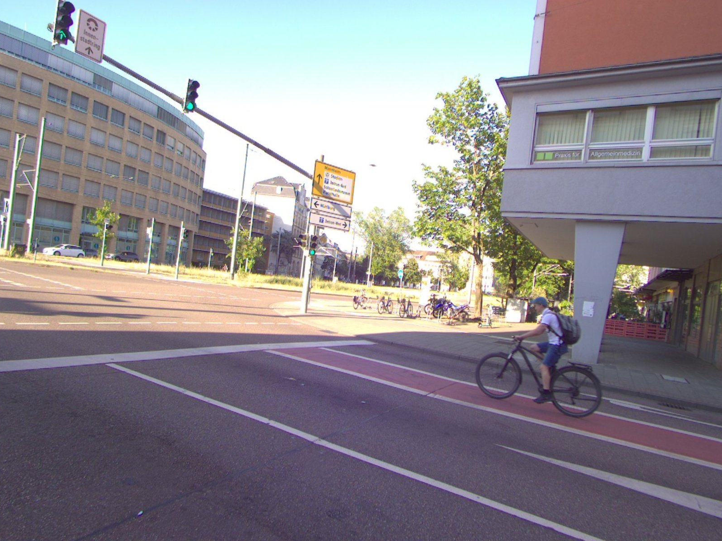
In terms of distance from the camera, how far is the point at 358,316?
68.7 feet

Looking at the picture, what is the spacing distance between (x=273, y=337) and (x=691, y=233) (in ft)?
40.8

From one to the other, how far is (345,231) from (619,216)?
392 inches

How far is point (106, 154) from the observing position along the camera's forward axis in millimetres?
62761

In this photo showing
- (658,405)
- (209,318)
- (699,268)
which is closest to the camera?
(658,405)

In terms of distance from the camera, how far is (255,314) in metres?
15.4

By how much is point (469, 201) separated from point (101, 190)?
5671 cm

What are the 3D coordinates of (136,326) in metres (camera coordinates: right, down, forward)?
(-4.79, 1.14, 9.33)

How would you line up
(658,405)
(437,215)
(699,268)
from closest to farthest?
1. (658,405)
2. (699,268)
3. (437,215)

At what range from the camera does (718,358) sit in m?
15.3

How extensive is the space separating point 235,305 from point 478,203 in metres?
15.8

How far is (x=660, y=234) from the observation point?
558 inches

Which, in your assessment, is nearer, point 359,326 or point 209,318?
point 209,318

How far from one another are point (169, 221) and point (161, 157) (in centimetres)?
1035

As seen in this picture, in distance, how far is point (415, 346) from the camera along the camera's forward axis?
12.5 metres

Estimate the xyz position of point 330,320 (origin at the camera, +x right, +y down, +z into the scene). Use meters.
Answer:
(-1.14, 1.82, 16.61)

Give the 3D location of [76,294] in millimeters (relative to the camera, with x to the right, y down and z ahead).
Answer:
(-8658, 701, 13300)

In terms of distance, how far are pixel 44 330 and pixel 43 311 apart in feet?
8.16

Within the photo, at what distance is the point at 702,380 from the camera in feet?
39.7

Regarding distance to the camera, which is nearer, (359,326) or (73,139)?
(359,326)

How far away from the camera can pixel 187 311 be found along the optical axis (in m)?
13.2

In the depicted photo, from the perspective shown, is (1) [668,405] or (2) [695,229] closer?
(1) [668,405]

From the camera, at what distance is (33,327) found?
7.59 meters
